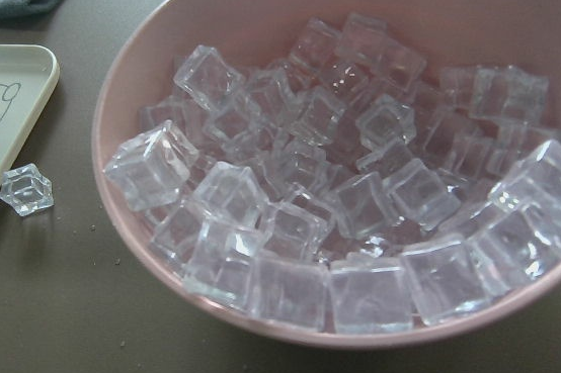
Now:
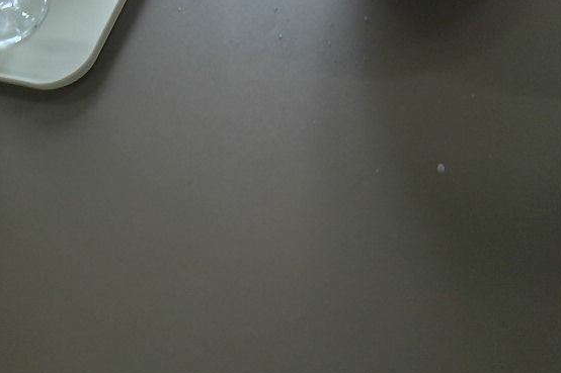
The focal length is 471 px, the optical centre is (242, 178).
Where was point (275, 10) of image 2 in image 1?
hidden
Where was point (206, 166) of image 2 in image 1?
out of view
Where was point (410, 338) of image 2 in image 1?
out of view
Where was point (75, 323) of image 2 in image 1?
out of view
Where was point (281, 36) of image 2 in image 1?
hidden
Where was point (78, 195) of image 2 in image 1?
out of view
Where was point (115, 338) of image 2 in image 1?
out of view
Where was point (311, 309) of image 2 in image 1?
out of view
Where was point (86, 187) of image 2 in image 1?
out of view
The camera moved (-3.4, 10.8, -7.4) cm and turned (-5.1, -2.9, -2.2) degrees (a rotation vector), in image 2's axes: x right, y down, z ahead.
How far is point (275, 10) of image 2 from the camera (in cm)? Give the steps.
In image 1: hidden, so can't triangulate
Depth by eye ≈ 35.6 cm
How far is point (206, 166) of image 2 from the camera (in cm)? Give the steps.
In image 1: out of view, so can't triangulate
Depth by eye ≈ 30.5 cm
